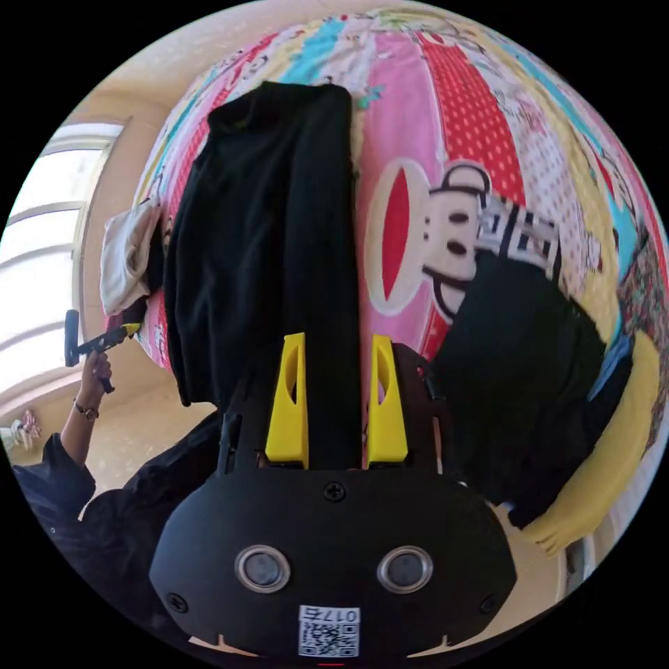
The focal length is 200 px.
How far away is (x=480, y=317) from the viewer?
0.558 feet

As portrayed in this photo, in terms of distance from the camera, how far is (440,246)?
0.204 meters

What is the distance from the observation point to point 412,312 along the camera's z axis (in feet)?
0.760

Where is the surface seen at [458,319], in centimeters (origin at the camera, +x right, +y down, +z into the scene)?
(14.0, -2.3, 18.8)

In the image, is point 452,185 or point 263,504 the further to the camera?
point 452,185

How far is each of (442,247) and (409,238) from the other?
0.141 feet

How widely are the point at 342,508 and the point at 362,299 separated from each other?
239mm

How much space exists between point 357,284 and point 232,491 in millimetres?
249

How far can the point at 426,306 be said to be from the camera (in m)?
0.224

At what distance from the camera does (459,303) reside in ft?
0.687

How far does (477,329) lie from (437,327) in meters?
0.055

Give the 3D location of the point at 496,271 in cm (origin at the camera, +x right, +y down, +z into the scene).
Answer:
(17.5, -7.3, 15.5)

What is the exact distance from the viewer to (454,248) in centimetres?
19.8

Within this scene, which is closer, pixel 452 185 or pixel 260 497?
pixel 260 497

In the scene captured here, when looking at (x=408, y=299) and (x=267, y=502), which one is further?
(x=408, y=299)

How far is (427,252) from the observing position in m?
0.212

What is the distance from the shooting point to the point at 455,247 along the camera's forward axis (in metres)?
0.197

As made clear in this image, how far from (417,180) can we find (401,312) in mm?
187

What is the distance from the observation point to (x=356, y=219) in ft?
0.795

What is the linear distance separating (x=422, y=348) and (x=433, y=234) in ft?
0.479

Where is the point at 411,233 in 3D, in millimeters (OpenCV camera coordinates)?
(102, -137, 215)
